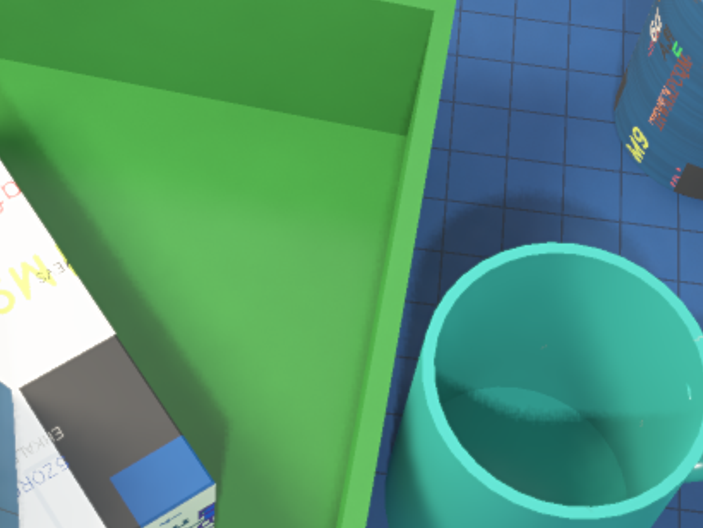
Query: Am I right that pixel (16, 448) is closer to the camera than the mug at (563, 426), or not? Answer yes or no.
Result: Yes.
Query: what is the distance from camera to pixel (227, 321) minus the distance to pixel (431, 357)
Result: 99 mm.
Query: distance camera pixel (592, 227)
Result: 566 mm.
Query: What distance is pixel (412, 62) from the camera at?
Result: 535 mm.
Query: I'm trying to tell which is farther from the camera, pixel (16, 263) or pixel (163, 294).
Result: Pixel (163, 294).
Query: Please give distance of the mug at (563, 426) from pixel (163, 294).
Result: 130 mm.
